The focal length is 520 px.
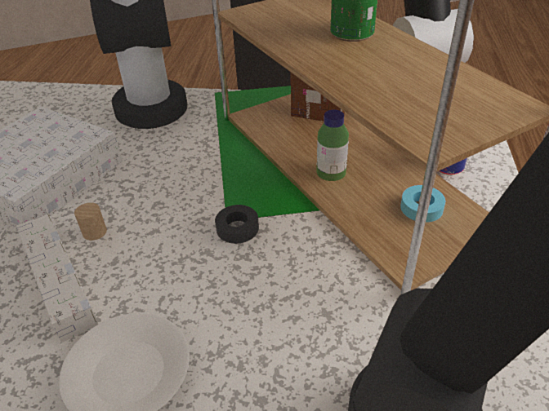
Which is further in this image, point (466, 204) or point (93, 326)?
point (466, 204)

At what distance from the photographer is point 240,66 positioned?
227.9cm

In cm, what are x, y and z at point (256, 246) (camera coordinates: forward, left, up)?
(74.4, 2.6, -5.9)

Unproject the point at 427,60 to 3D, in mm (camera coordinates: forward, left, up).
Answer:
(712, -210, 199)

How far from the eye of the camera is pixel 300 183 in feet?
2.728

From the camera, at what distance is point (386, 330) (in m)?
0.480

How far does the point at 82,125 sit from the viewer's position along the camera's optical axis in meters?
0.884

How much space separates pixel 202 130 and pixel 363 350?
0.534m

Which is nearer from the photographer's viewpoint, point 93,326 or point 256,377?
point 256,377

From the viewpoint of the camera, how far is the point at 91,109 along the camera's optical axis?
3.417ft

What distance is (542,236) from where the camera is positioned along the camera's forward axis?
291mm

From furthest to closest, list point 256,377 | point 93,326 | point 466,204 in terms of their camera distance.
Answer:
point 466,204, point 93,326, point 256,377

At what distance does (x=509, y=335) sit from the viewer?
347 mm

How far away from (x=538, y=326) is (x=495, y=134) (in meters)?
0.293

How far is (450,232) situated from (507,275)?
1.416 feet

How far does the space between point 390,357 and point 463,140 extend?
0.261m

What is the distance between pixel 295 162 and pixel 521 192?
0.584 metres

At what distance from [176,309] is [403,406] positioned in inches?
13.14

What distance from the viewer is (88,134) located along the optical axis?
863 millimetres

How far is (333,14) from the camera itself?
0.753 metres

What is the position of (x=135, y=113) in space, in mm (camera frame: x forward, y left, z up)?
(961, 254, 168)

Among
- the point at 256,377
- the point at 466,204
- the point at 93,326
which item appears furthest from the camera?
the point at 466,204

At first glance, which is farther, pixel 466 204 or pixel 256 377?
pixel 466 204
